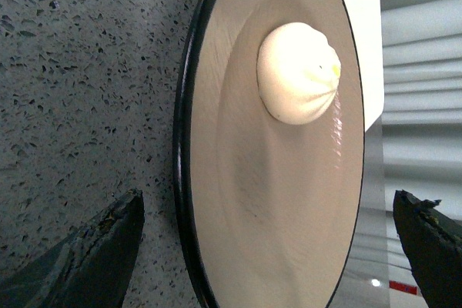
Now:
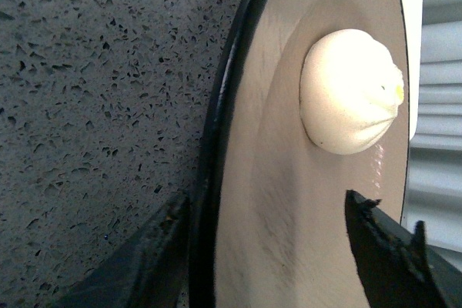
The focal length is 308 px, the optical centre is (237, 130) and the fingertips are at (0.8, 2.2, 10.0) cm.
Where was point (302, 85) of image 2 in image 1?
[259, 70]
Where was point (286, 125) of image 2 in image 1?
[248, 103]
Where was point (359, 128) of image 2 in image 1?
[305, 101]
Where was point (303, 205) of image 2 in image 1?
[270, 169]
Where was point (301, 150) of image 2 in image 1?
[263, 123]
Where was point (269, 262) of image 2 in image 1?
[243, 213]
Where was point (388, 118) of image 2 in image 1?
[328, 91]
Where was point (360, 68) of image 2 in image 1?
[302, 53]
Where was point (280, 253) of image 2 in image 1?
[252, 206]
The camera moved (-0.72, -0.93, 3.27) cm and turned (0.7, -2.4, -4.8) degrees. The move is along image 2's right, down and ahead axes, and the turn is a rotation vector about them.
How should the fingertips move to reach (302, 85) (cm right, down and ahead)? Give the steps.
Same point in image 1: (259, 70)
Lens distortion: small
With the camera's turn undone = (259, 70) rotated by (-0.7, 2.4, 4.8) degrees = (277, 76)
Shift in x = 277 − 302 = -25 px
Pixels from centre = 277 − 237 = 40 px
Depth = (focal length × move right − pixels from centre × move ahead) / shift = (308 × (-0.72) − 40 × 3.27) / (-25) = (-221.76 − 130.8) / (-25) = -352.56 / (-25) = 14.1 cm
Right of the camera = (x − centre x) × depth / focal length = (302 − 237) × 14.1 / 308 = 3.0 cm
Down from the camera = (y − centre y) × depth / focal length = (85 − 130) × 14.1 / 308 = -2.1 cm
Offset = (right, down, depth) − fingertips = (3.0, -2.1, 14.1) − (0.8, 2.2, 10.0) = (2.2, -4.3, 4.1) cm
Would closing now pinch that exact spot? no
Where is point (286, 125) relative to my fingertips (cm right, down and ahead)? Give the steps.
Same point in image 1: (248, 103)
Lens distortion: small
With the camera's turn undone = (248, 103) rotated by (-0.7, 2.4, 4.8) degrees = (263, 108)
Shift in x = 263 − 286 = -23 px
Pixels from centre = 263 − 237 = 26 px
Depth = (focal length × move right − pixels from centre × move ahead) / shift = (308 × (-0.72) − 26 × 3.27) / (-23) = (-221.76 − 85.02) / (-23) = -306.78 / (-23) = 13.3 cm
Right of the camera = (x − centre x) × depth / focal length = (286 − 237) × 13.3 / 308 = 2.1 cm
Down from the camera = (y − centre y) × depth / focal length = (125 − 130) × 13.3 / 308 = -0.2 cm
Offset = (right, down, depth) − fingertips = (2.1, -0.2, 13.3) − (0.8, 2.2, 10.0) = (1.3, -2.4, 3.3) cm
Would closing now pinch that exact spot? no
